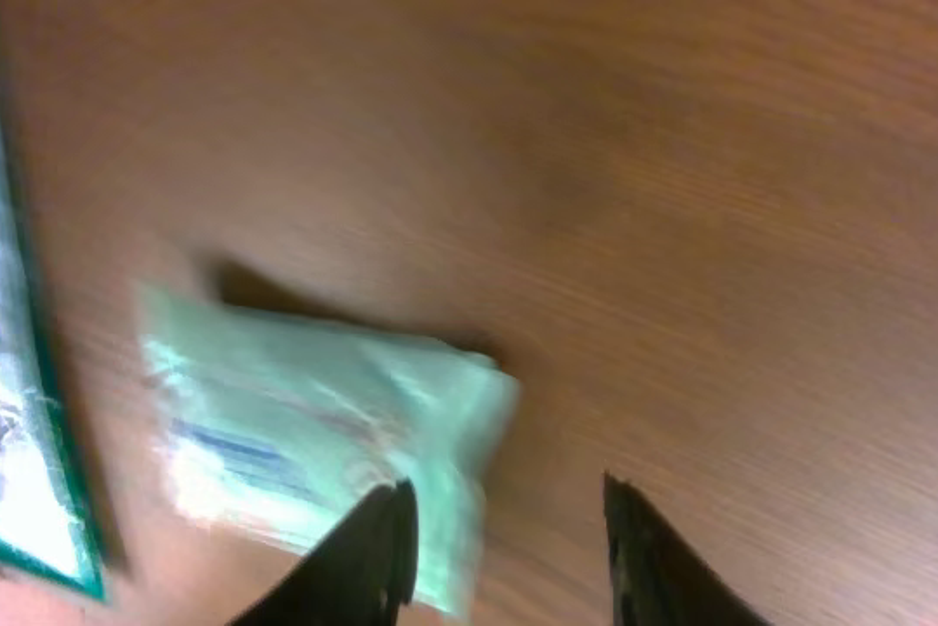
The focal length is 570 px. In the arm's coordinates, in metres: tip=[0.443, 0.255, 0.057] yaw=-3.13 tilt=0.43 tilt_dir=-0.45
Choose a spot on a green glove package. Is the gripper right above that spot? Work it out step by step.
Green glove package: pixel (318, 409)
Spot straight below the gripper: (584, 393)
Offset right in the image: about -0.075 m
Offset up in the image: about -0.011 m
Image right, in the arm's axes = (cos(yaw), sin(yaw)) = (cos(-3.13), sin(-3.13)) = (-1.000, -0.012)
Image up, in the arm's axes = (-sin(yaw), cos(yaw)) = (0.012, -1.000)
Move = offset right * image right + offset up * image up = -0.075 * (-1.000, -0.012) + (-0.011) * (0.012, -1.000) = (0.075, 0.012) m
Target = tip + move = (0.443, 0.255) + (0.075, 0.012) = (0.518, 0.267) m
Length of the move = sqrt(0.075^2 + 0.012^2) = 0.076 m
Lined up (within 0.02 m)? 0.076 >= 0.02, so no
